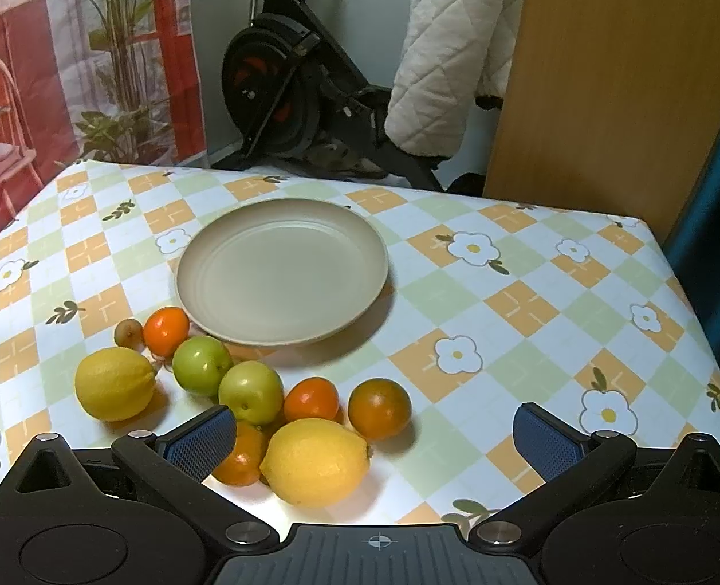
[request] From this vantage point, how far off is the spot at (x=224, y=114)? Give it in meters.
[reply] 1.478 m
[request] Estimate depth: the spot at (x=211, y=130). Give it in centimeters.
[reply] 145.6 cm
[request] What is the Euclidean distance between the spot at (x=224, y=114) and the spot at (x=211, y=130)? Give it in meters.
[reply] 0.083 m
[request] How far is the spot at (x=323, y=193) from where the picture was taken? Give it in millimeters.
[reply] 510 mm
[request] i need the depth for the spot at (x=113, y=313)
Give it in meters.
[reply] 0.366 m
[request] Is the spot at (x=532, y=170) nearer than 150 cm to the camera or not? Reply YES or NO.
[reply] YES
